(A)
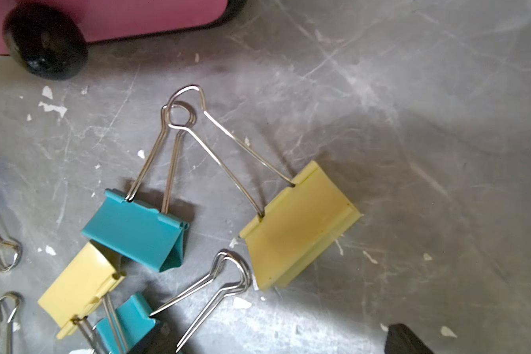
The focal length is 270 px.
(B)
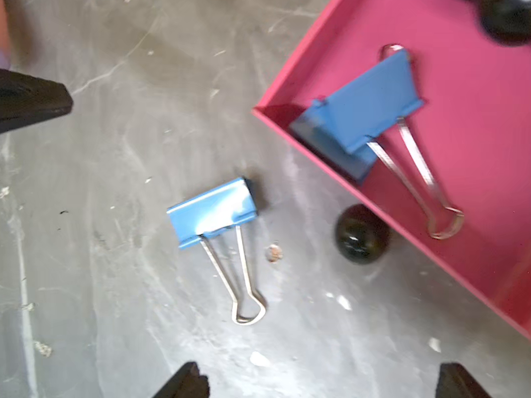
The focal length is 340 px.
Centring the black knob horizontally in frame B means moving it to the left.
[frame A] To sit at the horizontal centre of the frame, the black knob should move right.
